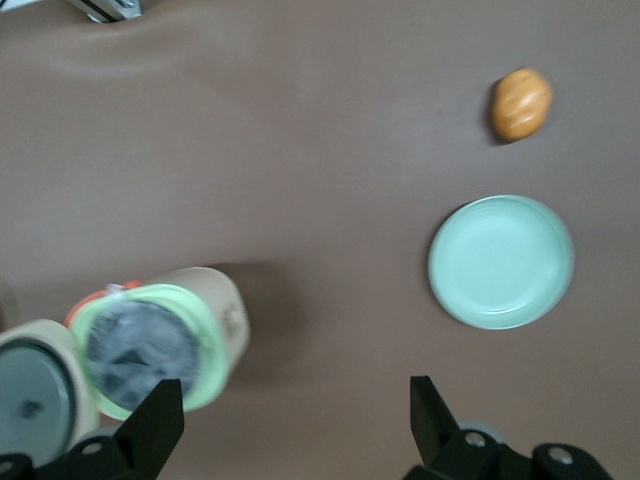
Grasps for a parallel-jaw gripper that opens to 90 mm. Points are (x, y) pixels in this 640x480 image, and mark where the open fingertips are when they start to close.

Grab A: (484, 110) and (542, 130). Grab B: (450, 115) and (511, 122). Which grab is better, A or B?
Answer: A

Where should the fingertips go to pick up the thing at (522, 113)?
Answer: [[487, 101], [549, 112]]

